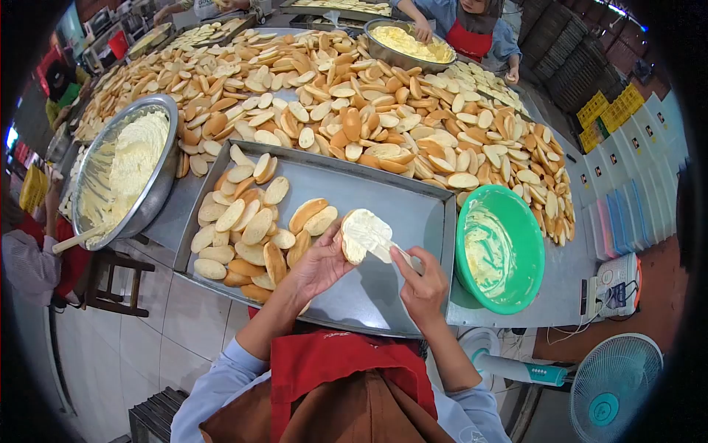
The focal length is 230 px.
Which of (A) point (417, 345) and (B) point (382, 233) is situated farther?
(A) point (417, 345)

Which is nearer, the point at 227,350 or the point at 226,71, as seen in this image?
the point at 227,350

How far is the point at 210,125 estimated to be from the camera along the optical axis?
51.0 cm

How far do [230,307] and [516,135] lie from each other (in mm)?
1456

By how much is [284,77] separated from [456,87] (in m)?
0.598

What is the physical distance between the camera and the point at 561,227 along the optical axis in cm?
56.4

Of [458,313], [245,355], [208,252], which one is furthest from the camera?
[458,313]

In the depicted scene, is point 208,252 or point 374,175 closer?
point 208,252

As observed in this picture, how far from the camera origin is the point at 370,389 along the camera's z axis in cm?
18.0

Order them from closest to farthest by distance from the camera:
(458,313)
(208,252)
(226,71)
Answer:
(208,252), (458,313), (226,71)

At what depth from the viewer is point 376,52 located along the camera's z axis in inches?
27.18

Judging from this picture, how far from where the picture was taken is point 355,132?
1.739 feet

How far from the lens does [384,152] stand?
1.829 ft

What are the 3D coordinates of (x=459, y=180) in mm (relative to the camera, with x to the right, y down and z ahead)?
(296, -94, 547)

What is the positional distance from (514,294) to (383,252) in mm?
417

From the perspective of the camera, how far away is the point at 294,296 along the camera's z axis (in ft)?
1.094

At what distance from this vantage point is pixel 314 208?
51.0cm

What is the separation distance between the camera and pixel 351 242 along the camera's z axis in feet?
1.084

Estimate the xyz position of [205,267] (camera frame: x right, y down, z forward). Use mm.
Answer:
(-311, 112, 419)

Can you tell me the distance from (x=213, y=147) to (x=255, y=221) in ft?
0.907

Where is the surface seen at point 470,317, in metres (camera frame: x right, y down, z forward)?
(0.319, 0.264, 0.484)

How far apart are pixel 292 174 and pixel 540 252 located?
0.707m

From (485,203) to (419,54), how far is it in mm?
580
